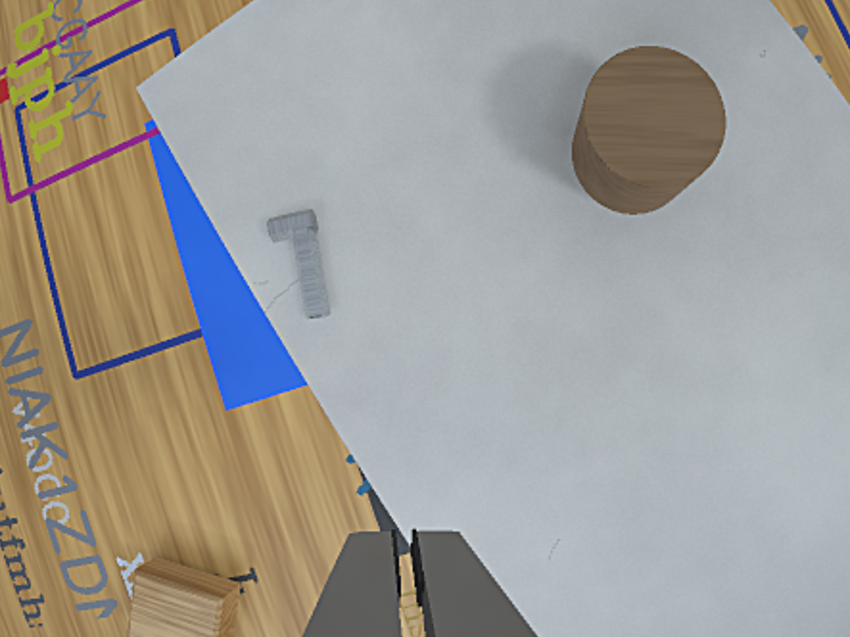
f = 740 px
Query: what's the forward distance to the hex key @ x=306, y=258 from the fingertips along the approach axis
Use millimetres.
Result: 122 mm
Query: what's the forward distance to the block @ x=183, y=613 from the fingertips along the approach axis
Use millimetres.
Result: 86 mm
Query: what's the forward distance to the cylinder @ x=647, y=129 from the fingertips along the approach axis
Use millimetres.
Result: 74 mm
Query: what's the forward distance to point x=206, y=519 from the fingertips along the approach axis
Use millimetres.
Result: 112 mm
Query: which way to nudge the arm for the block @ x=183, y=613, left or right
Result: Left
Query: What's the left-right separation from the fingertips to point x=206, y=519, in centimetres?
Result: Left: 6.0 cm
